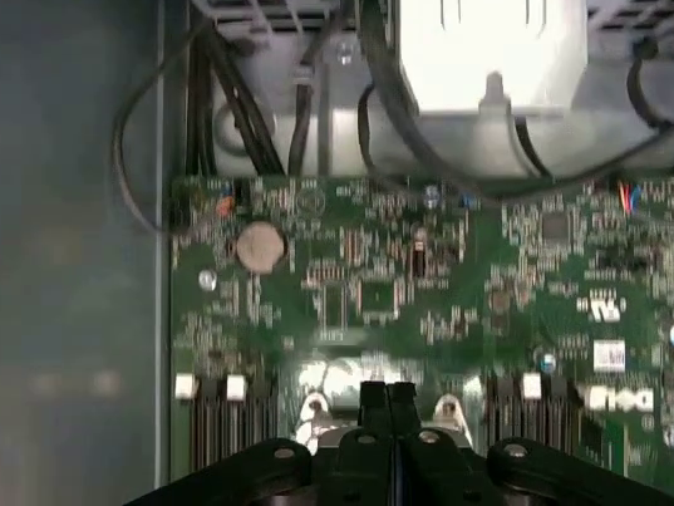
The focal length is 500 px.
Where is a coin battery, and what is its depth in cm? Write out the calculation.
Location: (260, 246)
Edge pixels: (243, 267), (276, 226)
Size in the image = sqrt((276 - 243)^2 + (267 - 226)^2) = 53 px
True size: about 2.2 cm
Depth = focal length * true size / size in the image = 500 * 2.2 / 53 = 20.8 cm
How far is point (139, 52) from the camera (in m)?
0.189
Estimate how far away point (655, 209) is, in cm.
20.5
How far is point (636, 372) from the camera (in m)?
0.204
